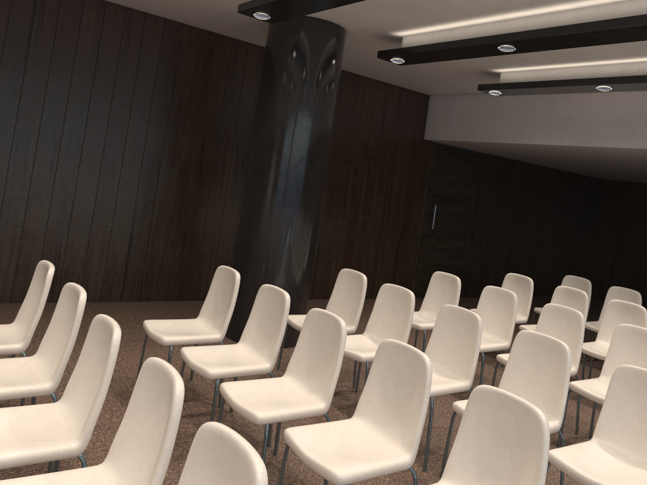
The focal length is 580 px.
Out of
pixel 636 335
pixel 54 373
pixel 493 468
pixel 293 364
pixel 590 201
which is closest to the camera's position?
pixel 493 468

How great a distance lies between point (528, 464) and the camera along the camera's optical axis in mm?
2312

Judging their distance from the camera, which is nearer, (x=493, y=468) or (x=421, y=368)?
(x=493, y=468)

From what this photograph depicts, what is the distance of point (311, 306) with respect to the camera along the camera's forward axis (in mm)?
7569

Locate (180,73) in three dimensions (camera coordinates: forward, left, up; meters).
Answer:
(6.33, 1.63, 1.90)

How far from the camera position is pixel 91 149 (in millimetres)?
5943

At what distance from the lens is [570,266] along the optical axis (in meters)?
11.8

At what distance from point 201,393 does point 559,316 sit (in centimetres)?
287

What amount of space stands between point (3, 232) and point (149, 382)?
13.8 ft

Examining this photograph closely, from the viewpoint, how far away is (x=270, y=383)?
3.38 m

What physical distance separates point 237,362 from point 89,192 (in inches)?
129

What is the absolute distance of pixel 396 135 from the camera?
27.7 ft

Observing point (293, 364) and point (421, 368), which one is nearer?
point (421, 368)

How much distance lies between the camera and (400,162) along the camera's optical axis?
8582 millimetres

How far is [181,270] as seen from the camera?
681cm

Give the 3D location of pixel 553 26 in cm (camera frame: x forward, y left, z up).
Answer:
(420, -176, 163)

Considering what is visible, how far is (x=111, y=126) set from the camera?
601 cm

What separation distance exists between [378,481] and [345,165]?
16.7ft

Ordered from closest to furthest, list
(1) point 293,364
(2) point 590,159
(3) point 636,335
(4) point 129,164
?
(1) point 293,364, (3) point 636,335, (4) point 129,164, (2) point 590,159

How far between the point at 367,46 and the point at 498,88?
1571 millimetres

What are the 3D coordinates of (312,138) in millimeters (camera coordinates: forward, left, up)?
(5437, 107, 989)

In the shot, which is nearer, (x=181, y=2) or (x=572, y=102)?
(x=181, y=2)

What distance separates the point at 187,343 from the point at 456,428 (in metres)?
2.02
